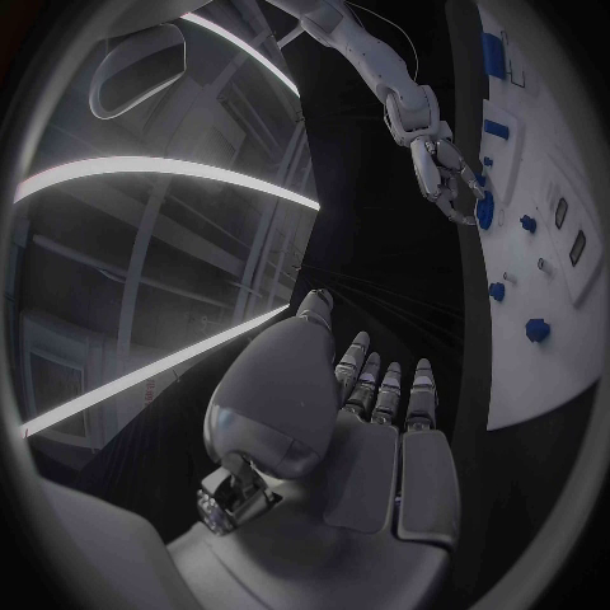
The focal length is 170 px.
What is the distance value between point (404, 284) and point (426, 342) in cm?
36.0

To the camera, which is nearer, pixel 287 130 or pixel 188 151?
pixel 188 151

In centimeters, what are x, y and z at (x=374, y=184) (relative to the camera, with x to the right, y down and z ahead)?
(49.2, -71.8, 110.3)

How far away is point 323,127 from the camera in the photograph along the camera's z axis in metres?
1.09

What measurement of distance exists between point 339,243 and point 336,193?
36.9cm

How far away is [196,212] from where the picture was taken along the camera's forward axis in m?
1.71

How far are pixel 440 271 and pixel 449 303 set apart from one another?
0.17 meters

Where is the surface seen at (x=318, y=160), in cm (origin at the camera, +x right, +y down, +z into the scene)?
(8.9, -101.7, 130.3)

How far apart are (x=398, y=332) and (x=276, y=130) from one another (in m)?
2.90

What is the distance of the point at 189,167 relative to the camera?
3.275 feet

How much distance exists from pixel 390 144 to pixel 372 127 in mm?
153

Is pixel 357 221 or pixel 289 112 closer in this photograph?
pixel 357 221

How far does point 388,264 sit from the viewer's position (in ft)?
3.65

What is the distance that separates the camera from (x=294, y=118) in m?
2.26

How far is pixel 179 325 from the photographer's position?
6.200ft

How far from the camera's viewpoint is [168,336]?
5.956 feet

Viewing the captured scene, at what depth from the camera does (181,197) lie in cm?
154.2

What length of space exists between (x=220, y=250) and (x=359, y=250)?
1.68 m

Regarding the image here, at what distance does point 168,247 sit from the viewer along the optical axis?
1.54 metres

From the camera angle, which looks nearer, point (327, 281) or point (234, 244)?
point (327, 281)

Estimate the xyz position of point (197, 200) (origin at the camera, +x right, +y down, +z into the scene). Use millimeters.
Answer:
(-1355, -1034, 1698)
